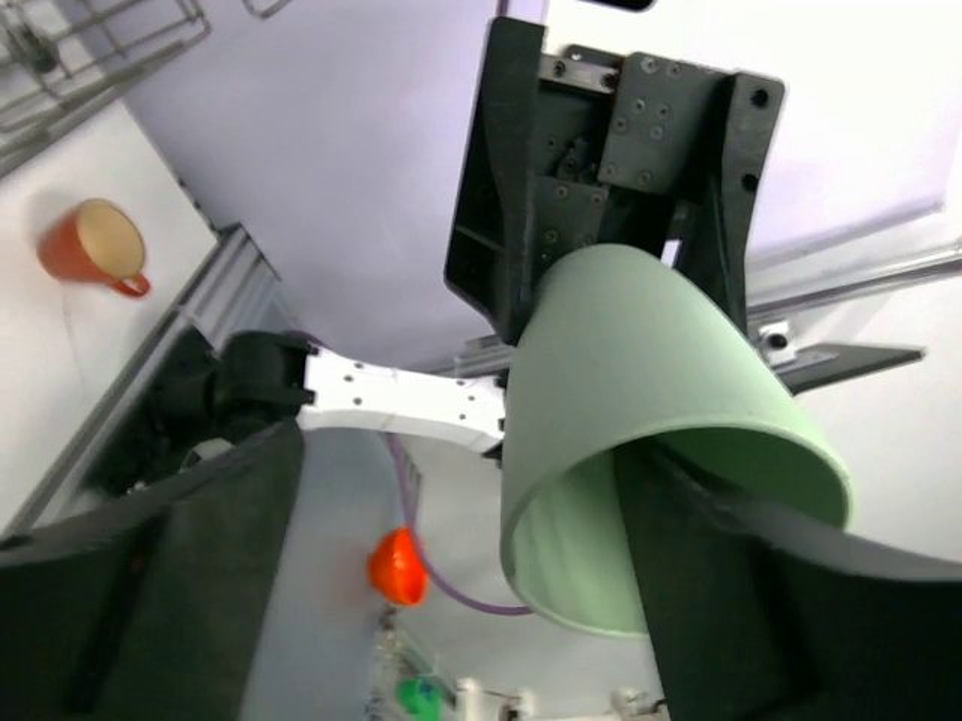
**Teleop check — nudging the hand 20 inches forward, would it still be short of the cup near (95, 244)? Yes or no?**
No

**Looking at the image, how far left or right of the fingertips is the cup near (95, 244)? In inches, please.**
Left by 12 inches

